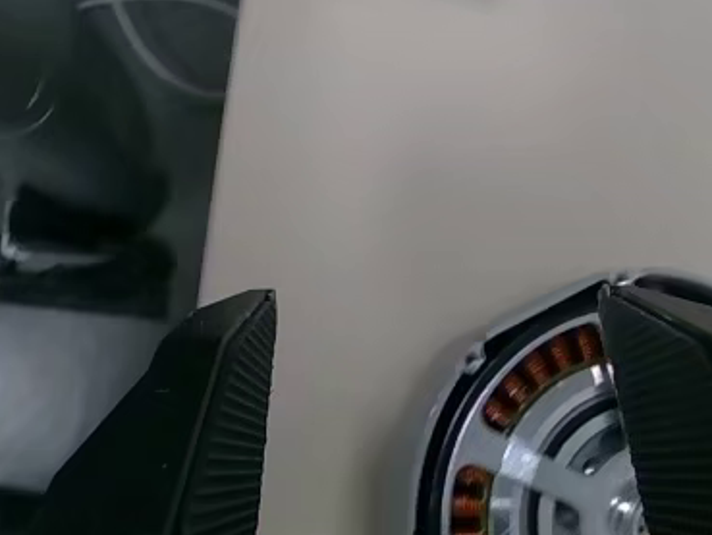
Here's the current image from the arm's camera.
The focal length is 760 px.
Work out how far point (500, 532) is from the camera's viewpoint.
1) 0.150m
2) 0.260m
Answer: 1
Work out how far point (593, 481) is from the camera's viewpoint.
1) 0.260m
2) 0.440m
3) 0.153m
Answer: 3
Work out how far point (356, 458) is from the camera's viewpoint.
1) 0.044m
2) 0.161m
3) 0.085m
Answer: 2
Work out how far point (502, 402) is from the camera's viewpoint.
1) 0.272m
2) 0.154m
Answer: 2
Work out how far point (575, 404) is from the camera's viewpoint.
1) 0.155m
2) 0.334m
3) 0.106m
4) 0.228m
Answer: 1
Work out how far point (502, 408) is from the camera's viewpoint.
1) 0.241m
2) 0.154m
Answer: 2
